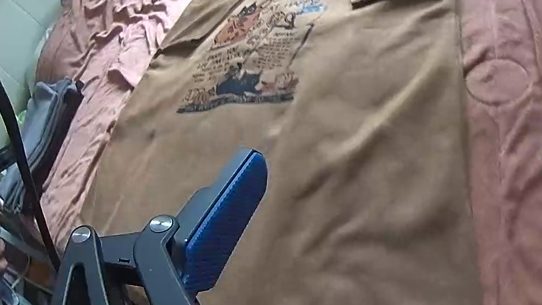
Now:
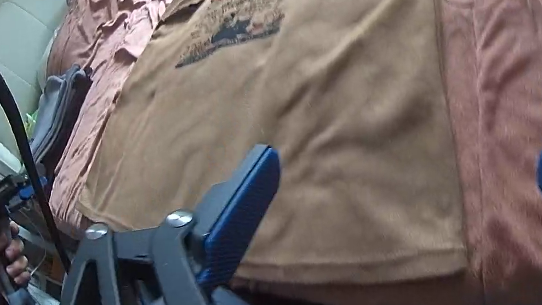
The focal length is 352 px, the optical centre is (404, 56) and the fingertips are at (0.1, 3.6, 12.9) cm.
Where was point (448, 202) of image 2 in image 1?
[469, 304]
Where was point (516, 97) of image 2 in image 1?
[536, 208]
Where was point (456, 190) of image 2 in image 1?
[476, 291]
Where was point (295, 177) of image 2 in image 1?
[318, 266]
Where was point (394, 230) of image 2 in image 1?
out of view
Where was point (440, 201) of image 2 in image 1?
[463, 304]
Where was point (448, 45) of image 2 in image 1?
[472, 146]
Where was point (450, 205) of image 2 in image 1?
out of view
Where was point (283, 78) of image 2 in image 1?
[300, 158]
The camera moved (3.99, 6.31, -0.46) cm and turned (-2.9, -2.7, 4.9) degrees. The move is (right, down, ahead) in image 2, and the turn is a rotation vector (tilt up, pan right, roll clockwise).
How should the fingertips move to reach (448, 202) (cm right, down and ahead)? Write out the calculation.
Match in image 1: (469, 304)
Lens distortion: too large to triangulate
Depth by eye ≈ 20.6 cm
Right of the camera ≈ 2.7 cm
Down from the camera ≈ 9.1 cm
Offset = (right, down, depth) - fingertips = (2.7, 9.1, 20.6) - (0.1, 3.6, 12.9) = (2.6, 5.5, 7.7) cm
Between the fingers? no
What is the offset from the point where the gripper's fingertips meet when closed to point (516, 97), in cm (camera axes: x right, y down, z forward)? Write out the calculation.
Match in image 1: (536, 208)
Lens distortion: too large to triangulate
Depth by eye ≈ 24.4 cm
Right of the camera ≈ 8.1 cm
Down from the camera ≈ 3.0 cm
Offset = (right, down, depth) - fingertips = (8.1, 3.0, 24.4) - (0.1, 3.6, 12.9) = (8.0, -0.6, 11.5) cm
Between the fingers? no
